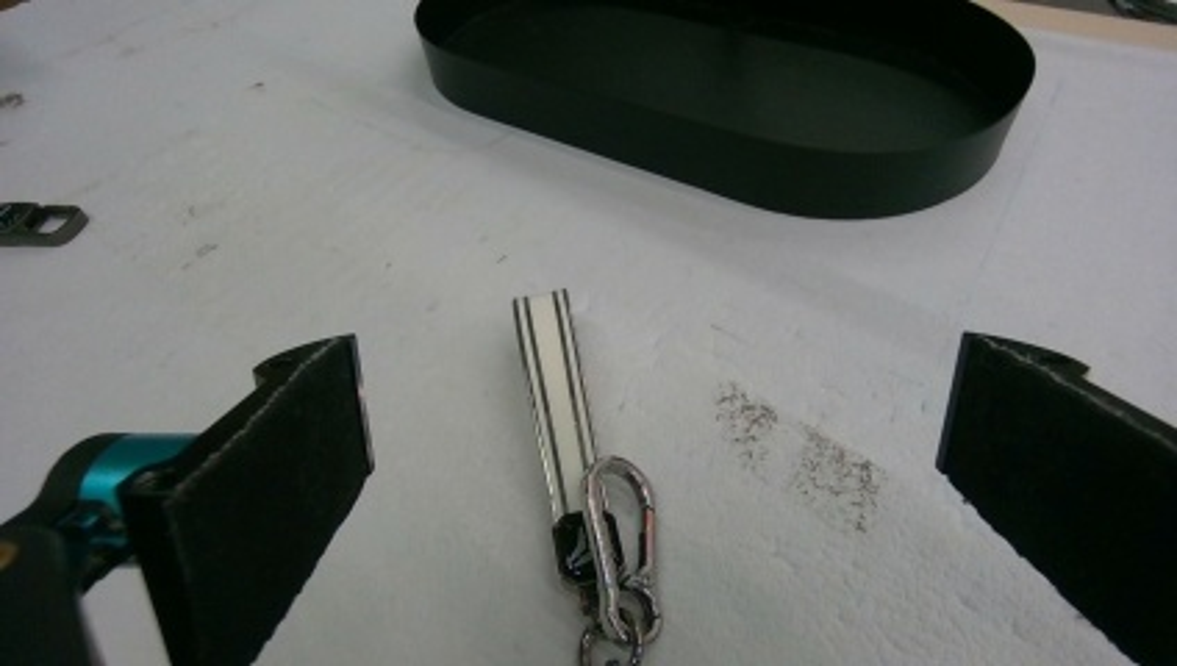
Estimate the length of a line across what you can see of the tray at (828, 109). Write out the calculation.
Actual size ≈ 24.0 cm
Edges: (467, 109), (1014, 109)
Size in the image = 1014 − 467 = 547 px
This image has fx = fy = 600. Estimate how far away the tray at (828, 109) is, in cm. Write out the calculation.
Distance from the camera = focal length × actual size / size in the image = 600 × 24.0 / 547 = 26.3 cm
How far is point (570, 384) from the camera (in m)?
0.182
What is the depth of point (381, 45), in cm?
35.9
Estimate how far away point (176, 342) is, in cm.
21.2
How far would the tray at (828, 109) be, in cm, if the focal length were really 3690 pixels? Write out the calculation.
Distance from the camera = focal length × actual size / size in the image = 3690 × 24.0 / 547 = 161.9 cm
